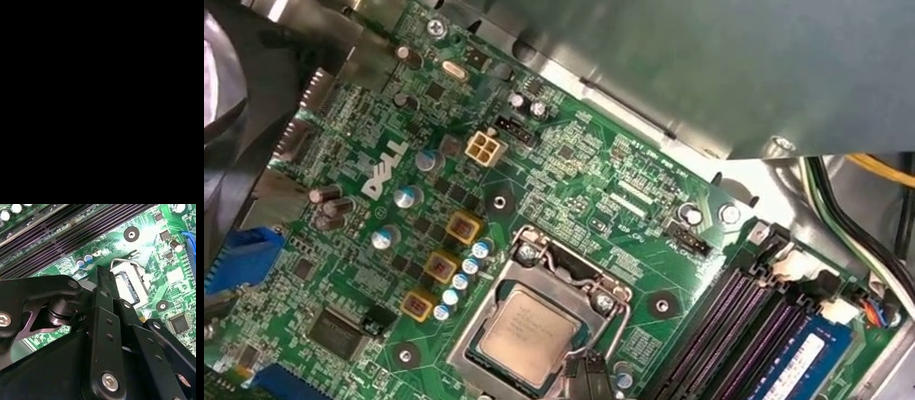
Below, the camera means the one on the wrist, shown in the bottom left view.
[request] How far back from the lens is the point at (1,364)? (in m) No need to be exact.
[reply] Roughly 0.07 meters.
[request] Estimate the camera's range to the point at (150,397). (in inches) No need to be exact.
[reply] The point at (150,397) sits about 3 inches away.
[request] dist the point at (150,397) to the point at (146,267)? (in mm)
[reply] Approximately 121 millimeters.
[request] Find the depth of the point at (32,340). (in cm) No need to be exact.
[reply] It's roughly 20 centimeters from the lens.
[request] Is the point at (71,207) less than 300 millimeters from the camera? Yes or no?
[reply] Yes.
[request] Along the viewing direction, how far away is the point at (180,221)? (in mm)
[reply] Estimated at 159 millimeters.
